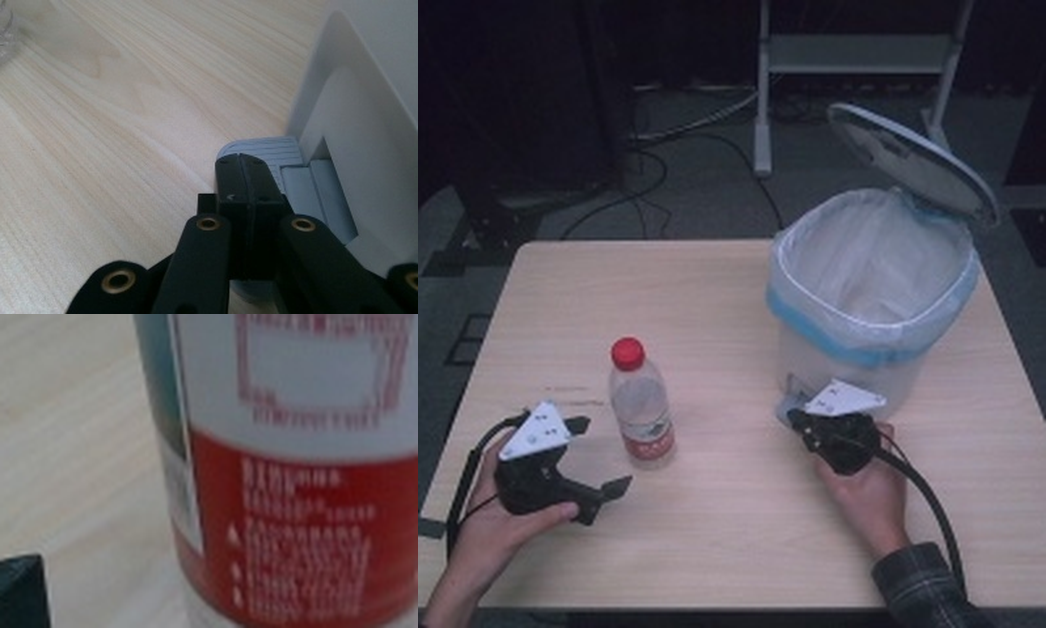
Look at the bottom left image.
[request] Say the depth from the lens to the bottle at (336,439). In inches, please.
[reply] It's roughly 4.1 inches from the lens.
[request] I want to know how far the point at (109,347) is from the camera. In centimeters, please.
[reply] 28.1 centimeters or so.
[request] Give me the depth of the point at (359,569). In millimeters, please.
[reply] Somewhere near 124 millimeters.
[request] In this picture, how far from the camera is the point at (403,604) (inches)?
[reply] Its depth is about 5.5 inches.
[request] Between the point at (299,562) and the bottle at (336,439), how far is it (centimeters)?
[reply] Estimated: 3.0 centimeters.
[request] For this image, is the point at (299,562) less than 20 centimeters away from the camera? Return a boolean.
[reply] True
